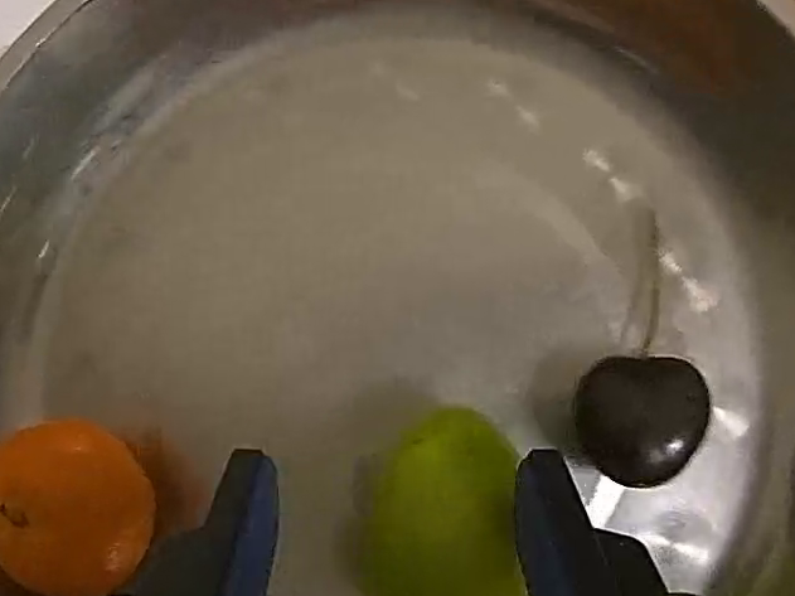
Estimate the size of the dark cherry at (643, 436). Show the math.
Real size ~ 2.5 cm
Opposite edges: (643, 355), (643, 488)
Apparent size = 488 - 355 = 133 px
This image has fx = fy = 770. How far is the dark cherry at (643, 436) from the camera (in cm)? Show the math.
Depth = focal length * real size / apparent size = 770 * 2.5 / 133 = 14.5 cm
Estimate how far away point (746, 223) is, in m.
0.155
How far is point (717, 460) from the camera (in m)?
0.149
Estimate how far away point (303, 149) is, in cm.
18.3
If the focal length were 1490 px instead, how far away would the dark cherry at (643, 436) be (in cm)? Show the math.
Depth = focal length * real size / apparent size = 1490 * 2.5 / 133 = 28.0 cm
